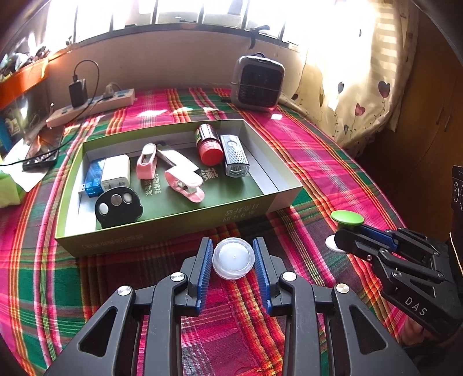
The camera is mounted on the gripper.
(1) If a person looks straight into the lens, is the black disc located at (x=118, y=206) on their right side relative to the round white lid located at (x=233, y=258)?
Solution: Yes.
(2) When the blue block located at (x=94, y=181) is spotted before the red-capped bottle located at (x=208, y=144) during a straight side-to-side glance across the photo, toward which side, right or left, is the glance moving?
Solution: Right.
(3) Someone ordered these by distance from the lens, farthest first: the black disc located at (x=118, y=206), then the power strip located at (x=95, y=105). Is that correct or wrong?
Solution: Wrong.
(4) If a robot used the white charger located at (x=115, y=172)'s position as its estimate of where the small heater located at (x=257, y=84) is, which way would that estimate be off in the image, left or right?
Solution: Left.
